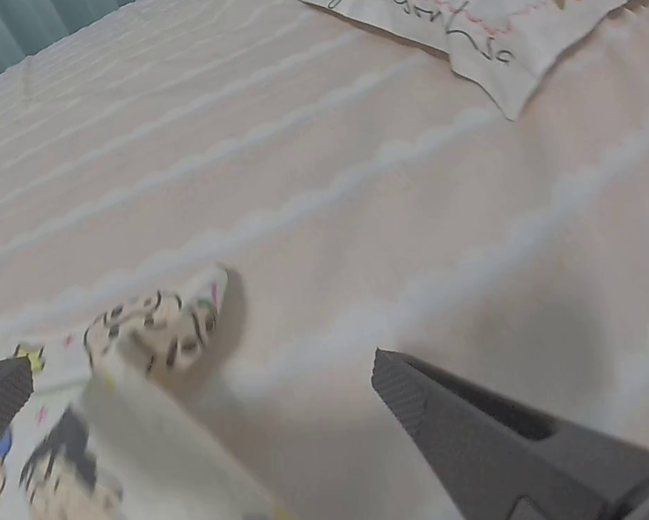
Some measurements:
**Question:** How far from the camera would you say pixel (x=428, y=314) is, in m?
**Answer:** 0.150 meters

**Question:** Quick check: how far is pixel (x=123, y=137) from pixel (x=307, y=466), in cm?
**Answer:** 27.7 centimeters

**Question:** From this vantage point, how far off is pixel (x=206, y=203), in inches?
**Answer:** 7.9 inches

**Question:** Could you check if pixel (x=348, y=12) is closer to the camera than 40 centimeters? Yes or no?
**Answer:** yes

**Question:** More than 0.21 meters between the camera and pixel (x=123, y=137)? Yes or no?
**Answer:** yes

